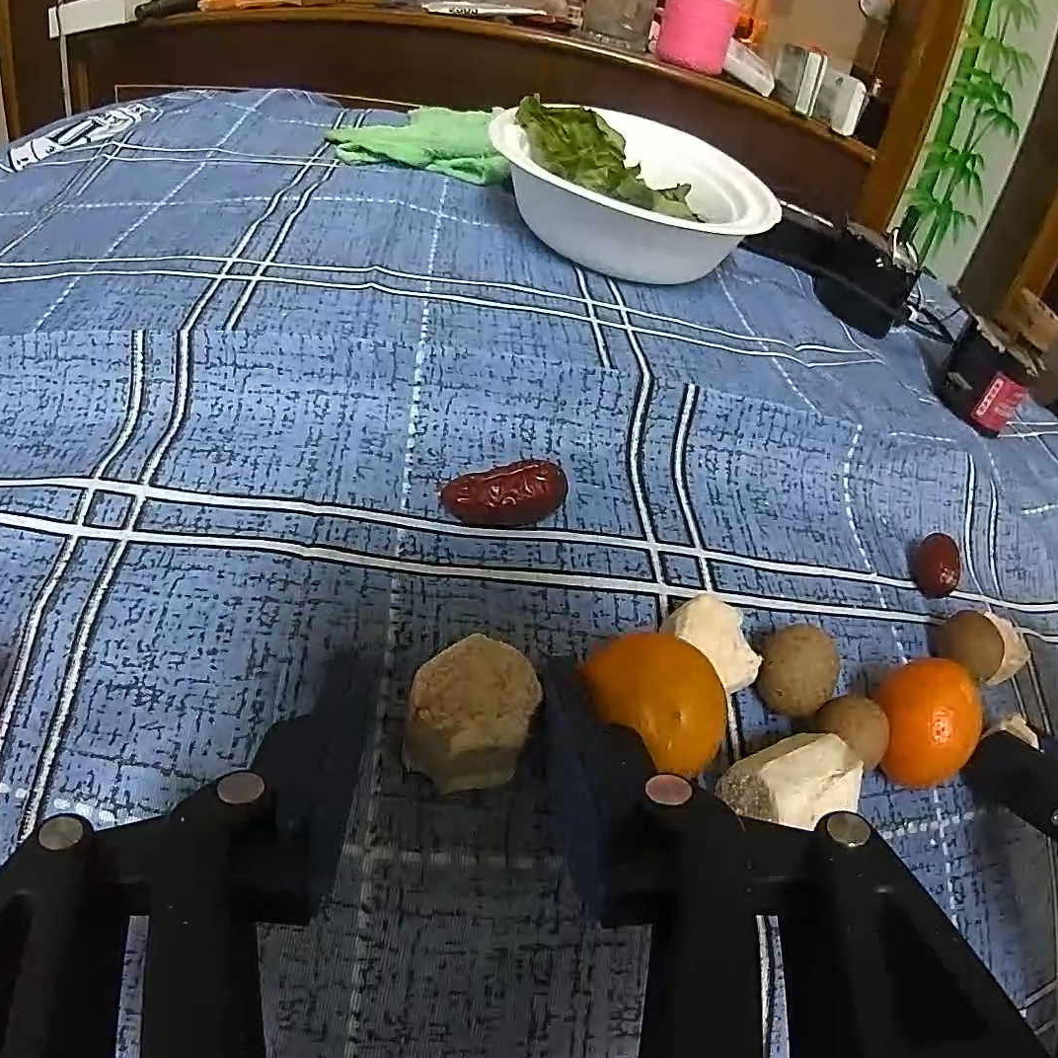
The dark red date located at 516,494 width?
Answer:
Best guess: 1.5 centimeters.
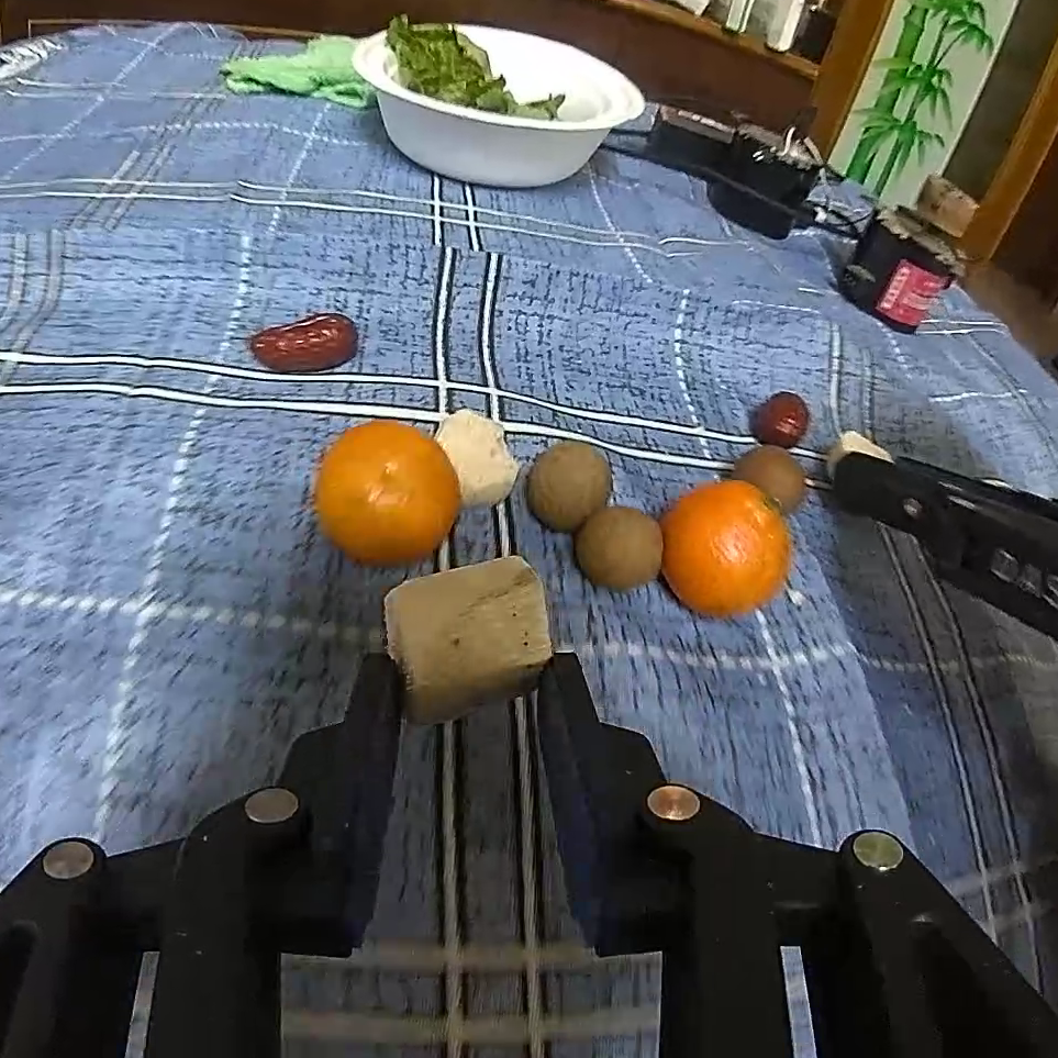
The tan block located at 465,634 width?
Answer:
Best guess: 2.7 centimeters.
